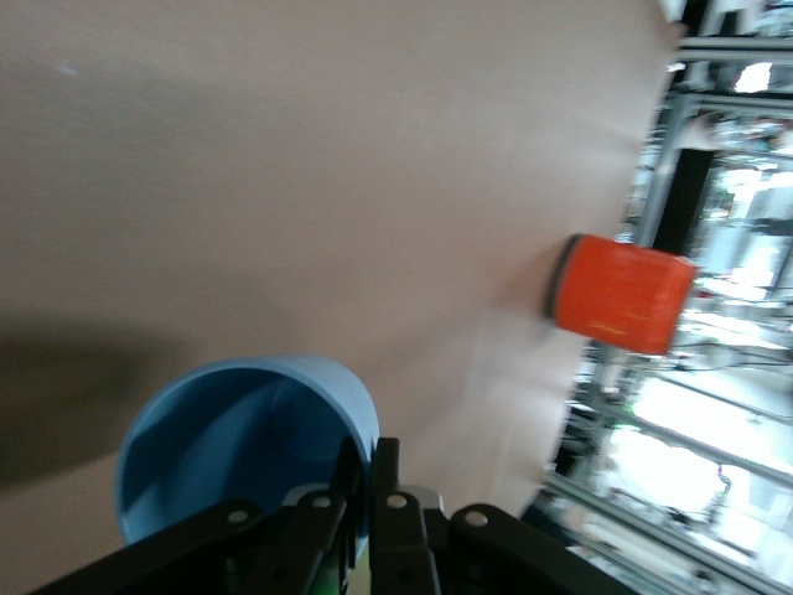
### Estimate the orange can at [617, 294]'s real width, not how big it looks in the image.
0.194 meters.

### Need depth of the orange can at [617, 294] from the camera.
0.770 meters.

